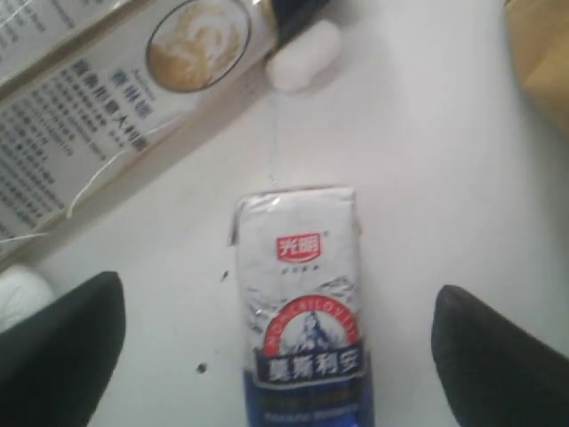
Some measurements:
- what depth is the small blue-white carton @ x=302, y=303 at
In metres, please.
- around 0.154m
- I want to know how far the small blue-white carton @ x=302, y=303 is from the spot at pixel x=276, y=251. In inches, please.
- around 0.8in
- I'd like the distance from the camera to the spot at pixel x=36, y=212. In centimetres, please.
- around 17.0cm
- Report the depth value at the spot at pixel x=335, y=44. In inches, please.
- around 7.5in
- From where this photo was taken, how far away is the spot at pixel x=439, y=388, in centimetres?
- around 21.6cm
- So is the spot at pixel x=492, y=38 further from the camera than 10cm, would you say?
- yes
